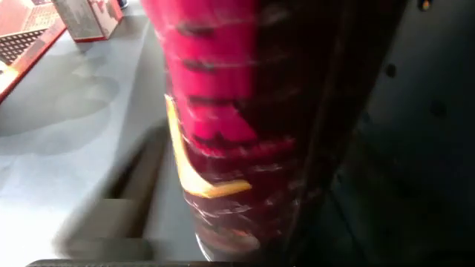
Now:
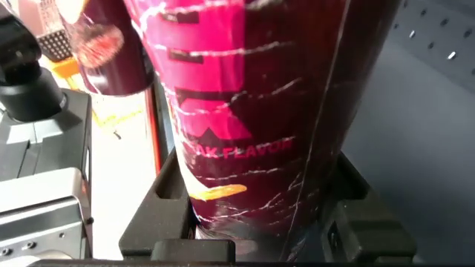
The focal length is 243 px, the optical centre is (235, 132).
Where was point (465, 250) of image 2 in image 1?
out of view
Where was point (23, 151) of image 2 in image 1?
out of view
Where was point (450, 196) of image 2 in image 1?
out of view
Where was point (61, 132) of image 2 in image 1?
out of view
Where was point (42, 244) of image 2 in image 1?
out of view
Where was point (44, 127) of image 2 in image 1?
out of view
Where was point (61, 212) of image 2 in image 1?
out of view
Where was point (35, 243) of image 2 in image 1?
out of view
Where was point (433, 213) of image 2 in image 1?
out of view
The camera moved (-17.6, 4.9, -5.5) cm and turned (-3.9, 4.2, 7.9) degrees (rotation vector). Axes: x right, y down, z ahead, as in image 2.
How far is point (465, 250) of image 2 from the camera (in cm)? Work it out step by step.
Same point in image 1: out of view, so can't triangulate
Depth ≈ 16.1 cm
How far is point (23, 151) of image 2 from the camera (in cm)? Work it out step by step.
Same point in image 1: out of view, so can't triangulate
Depth ≈ 38.6 cm
